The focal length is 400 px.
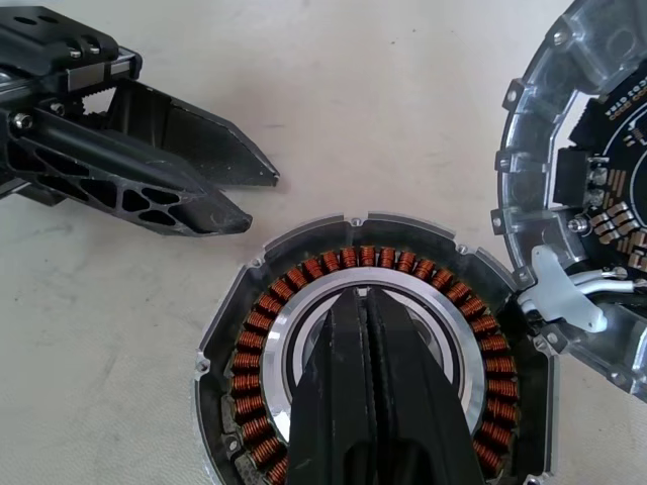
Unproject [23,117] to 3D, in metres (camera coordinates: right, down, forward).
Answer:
(-0.087, -0.037, 0.116)

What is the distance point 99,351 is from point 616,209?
0.509 feet

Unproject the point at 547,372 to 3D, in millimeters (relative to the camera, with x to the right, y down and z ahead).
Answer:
(56, 32, 99)

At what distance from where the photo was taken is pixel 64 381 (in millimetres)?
130

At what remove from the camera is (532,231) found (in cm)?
10.4

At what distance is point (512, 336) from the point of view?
0.112 metres

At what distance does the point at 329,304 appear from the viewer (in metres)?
0.116

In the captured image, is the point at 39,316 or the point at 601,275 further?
the point at 39,316

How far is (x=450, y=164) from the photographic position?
0.175 m

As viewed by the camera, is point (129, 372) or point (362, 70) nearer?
point (129, 372)

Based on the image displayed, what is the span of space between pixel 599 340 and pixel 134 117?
0.562 ft

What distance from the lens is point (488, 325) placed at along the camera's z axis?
0.111 meters

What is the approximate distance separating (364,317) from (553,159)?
0.062 meters

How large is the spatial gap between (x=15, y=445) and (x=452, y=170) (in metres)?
0.183

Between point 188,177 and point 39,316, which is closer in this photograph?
point 188,177

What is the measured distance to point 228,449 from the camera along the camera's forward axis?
9.8 centimetres

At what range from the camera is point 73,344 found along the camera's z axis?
137mm
